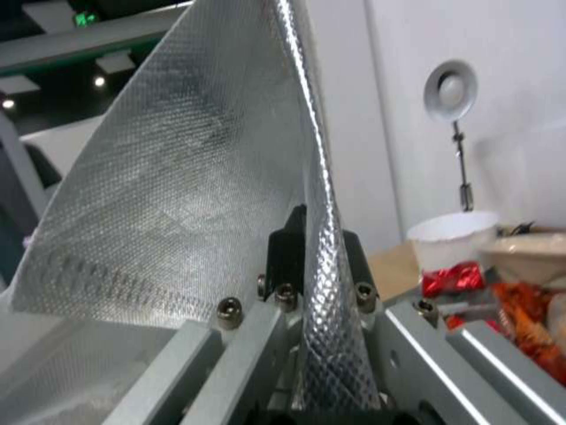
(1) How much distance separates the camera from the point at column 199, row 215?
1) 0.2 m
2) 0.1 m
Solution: 1
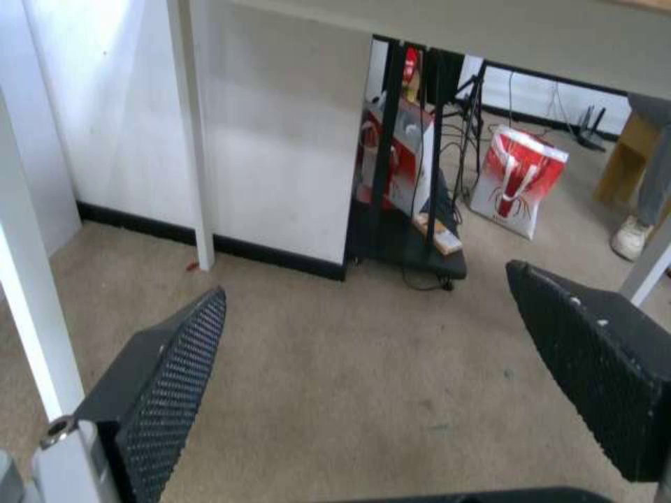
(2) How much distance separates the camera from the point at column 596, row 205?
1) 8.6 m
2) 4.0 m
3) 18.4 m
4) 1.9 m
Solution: 4
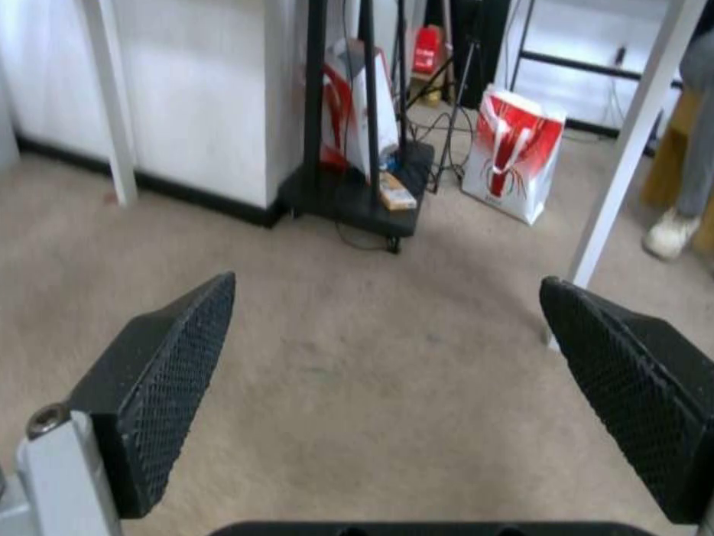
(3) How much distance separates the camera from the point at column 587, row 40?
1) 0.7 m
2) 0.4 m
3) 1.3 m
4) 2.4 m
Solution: 4
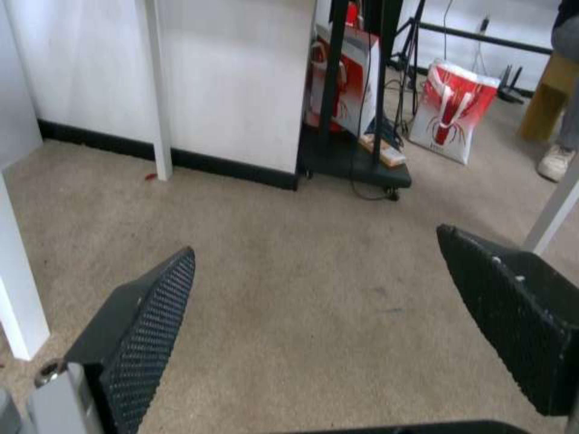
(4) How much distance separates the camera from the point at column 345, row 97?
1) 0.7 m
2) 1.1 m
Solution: 2
